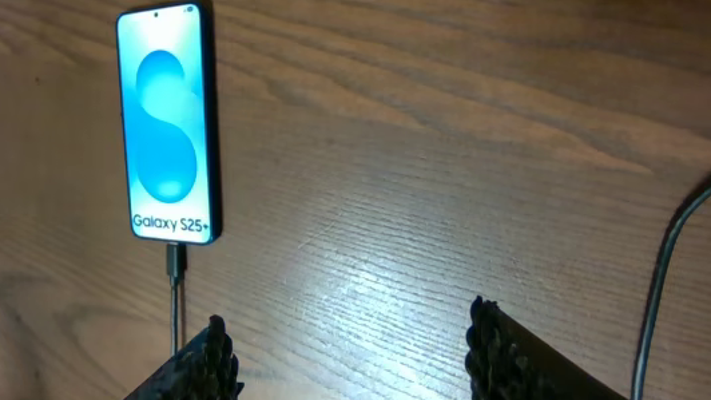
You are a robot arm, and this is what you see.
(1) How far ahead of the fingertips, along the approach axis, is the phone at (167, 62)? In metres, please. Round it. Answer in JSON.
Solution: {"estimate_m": 0.22}
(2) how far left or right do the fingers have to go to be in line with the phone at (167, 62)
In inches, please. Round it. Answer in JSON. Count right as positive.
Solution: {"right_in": -4}
